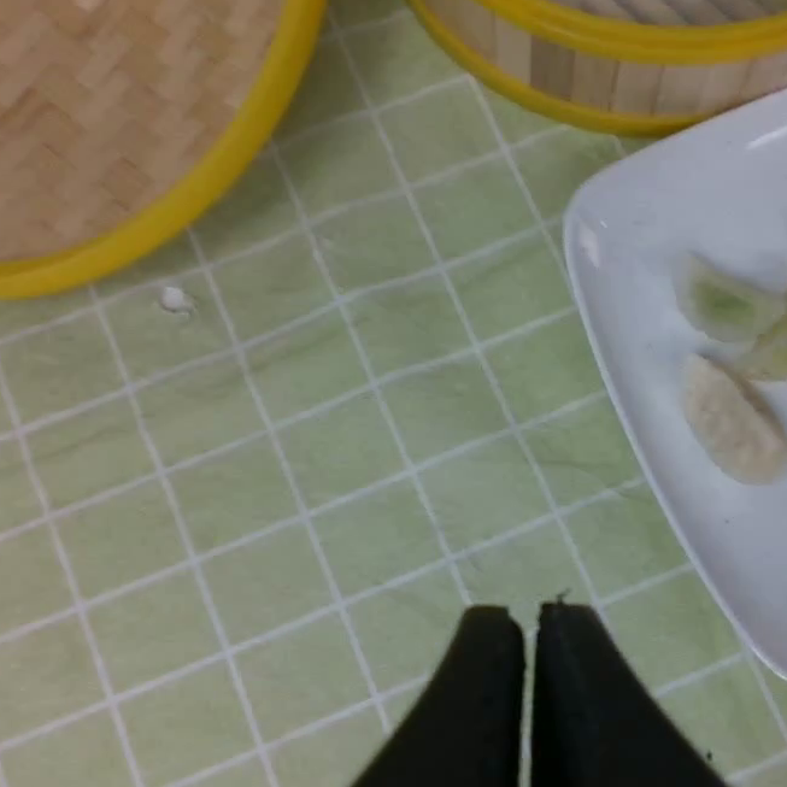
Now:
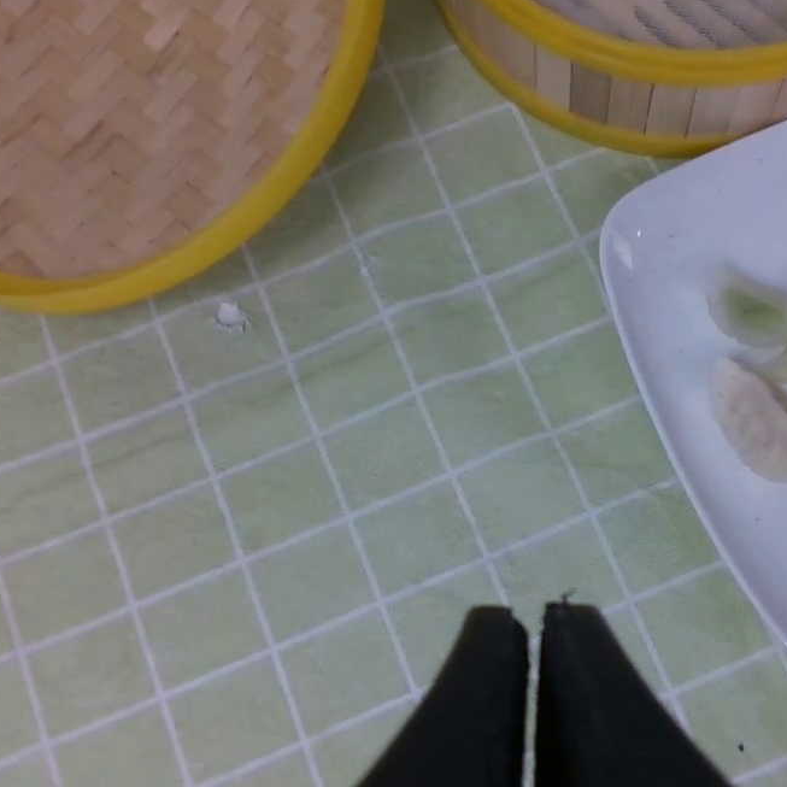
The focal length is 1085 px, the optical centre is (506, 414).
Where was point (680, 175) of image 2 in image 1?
[646, 158]
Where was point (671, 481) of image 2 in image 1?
[639, 480]
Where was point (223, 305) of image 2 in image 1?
[168, 289]
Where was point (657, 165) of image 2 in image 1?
[623, 145]
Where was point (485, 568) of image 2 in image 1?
[447, 569]
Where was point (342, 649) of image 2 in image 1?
[298, 652]
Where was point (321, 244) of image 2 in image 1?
[272, 224]
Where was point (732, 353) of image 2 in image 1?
[701, 349]
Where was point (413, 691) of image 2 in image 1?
[376, 695]
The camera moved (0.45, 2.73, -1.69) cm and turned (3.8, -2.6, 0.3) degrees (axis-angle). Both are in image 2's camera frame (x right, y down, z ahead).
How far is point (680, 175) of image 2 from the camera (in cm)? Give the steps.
Match in image 1: (646, 158)
Lens distortion: small
With the camera's turn undone = (646, 158) rotated by (-3.8, 2.6, -0.3) degrees = (693, 231)
Parallax in y = 231 − 175 = 56 px
Pixels from centre = 231 − 414 = -183 px
Depth = (focal length × move down − pixels from centre × move ahead) ÷ parallax = (1085 × 2.73 − (-183) × (-1.69)) ÷ 56 = (2962.05 − 309.27) ÷ 56 = 2652.78 ÷ 56 = 47.4 cm
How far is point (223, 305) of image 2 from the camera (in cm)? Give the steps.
Match in image 1: (168, 289)
Lens distortion: small
With the camera's turn undone = (168, 289) rotated by (-3.8, 2.6, -0.3) degrees = (222, 364)
Parallax in y = 364 − 305 = 59 px
Pixels from centre = 364 − 414 = -50 px
Depth = (focal length × move down − pixels from centre × move ahead) ÷ parallax = (1085 × 2.73 − (-50) × (-1.69)) ÷ 59 = (2962.05 − 84.5) ÷ 59 = 2877.55 ÷ 59 = 48.8 cm
